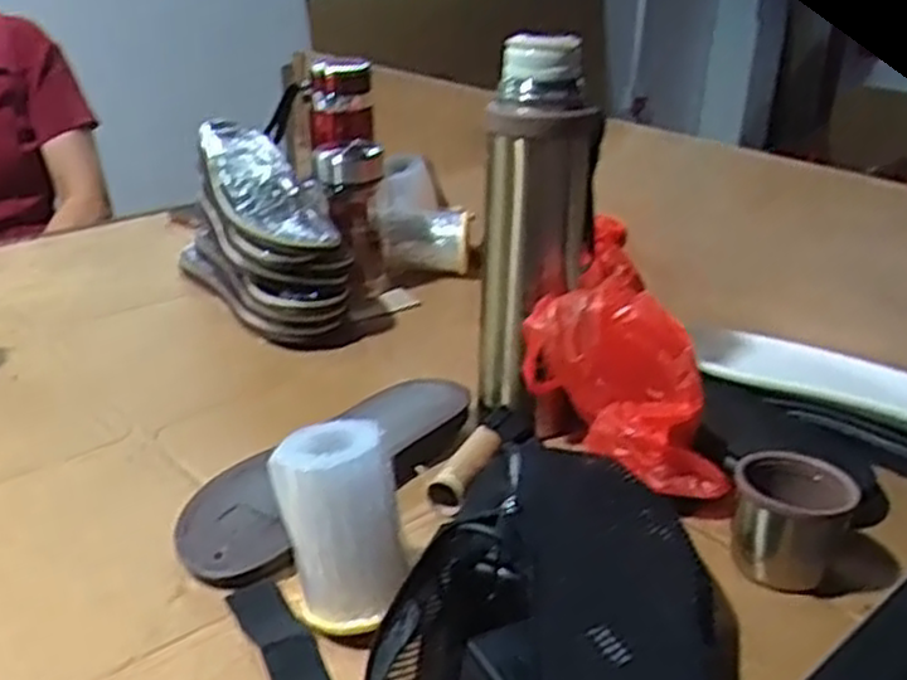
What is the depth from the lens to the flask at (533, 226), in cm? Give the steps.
Edges: (541, 34), (528, 415)
Real size parallel to the image plane ≈ 29.3 cm
Apparent size = √((541 − 528)² + (415 − 34)²) = 381 px
Focal length ≈ 910 px
Depth = focal length × real size ÷ apparent size = 910 × 29.3 ÷ 381 = 70.0 cm
